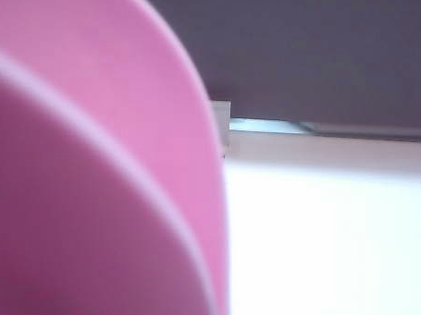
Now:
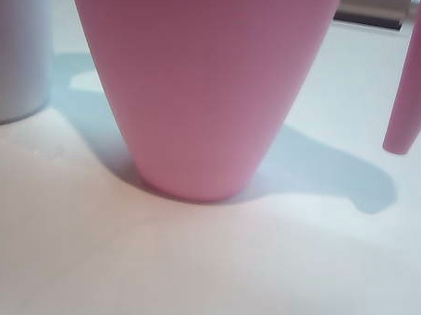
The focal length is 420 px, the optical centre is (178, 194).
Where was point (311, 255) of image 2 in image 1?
out of view
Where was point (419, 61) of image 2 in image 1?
out of view
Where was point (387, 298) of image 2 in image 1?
out of view
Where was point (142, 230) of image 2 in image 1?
out of view
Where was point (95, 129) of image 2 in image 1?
out of view
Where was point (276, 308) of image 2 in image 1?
out of view
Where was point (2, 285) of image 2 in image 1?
out of view
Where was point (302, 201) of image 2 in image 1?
out of view
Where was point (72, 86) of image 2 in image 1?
out of view
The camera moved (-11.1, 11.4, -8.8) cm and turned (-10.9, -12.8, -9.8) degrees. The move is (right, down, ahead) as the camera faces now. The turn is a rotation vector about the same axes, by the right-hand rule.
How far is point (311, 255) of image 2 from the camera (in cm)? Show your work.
Same point in image 1: out of view, so can't triangulate
Depth ≈ 23.5 cm
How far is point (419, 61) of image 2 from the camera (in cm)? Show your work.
Same point in image 1: out of view, so can't triangulate
Depth ≈ 18.9 cm
